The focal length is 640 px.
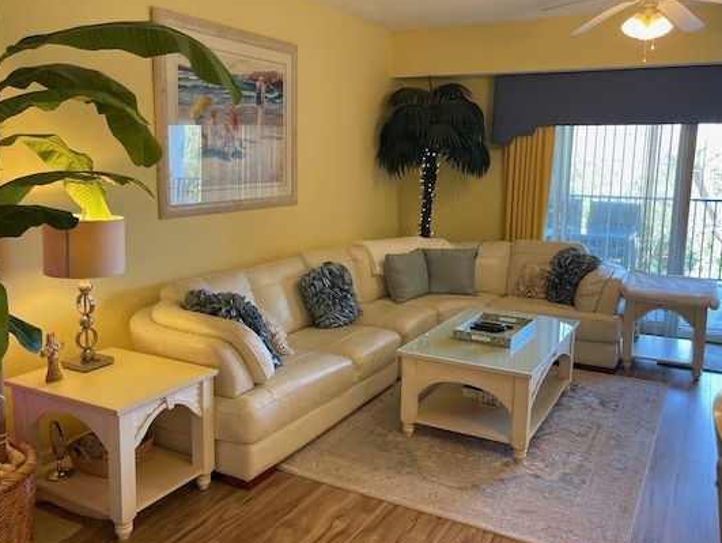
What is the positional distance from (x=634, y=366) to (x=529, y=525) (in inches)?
101

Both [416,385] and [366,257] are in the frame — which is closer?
[416,385]

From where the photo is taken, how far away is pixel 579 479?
3.12 metres

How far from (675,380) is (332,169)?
301cm

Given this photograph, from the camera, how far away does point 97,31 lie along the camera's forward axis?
7.13 ft

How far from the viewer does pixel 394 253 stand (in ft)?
16.9

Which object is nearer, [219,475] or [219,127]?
[219,475]

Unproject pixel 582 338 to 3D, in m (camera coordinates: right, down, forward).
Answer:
(1.63, 0.49, 4.72)

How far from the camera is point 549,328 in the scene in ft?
13.1

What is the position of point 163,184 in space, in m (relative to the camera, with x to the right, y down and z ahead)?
(-1.11, -0.49, 3.61)

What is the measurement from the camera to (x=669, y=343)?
517cm

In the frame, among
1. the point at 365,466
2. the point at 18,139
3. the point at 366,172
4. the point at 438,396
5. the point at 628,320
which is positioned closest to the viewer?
the point at 18,139

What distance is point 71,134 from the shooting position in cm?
306

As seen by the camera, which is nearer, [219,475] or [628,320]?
[219,475]

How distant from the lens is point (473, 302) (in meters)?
5.00

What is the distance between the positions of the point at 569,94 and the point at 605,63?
44cm

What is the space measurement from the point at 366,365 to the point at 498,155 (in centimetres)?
295

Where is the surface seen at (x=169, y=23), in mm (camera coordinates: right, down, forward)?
(-1050, -1356, 3489)

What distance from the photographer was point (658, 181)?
5.41 m

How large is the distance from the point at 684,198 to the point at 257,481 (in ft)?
13.9

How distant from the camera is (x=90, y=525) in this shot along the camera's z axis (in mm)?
2722

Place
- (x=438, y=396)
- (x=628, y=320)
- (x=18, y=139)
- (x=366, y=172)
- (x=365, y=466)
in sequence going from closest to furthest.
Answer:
(x=18, y=139), (x=365, y=466), (x=438, y=396), (x=628, y=320), (x=366, y=172)

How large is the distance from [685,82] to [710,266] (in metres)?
2.30
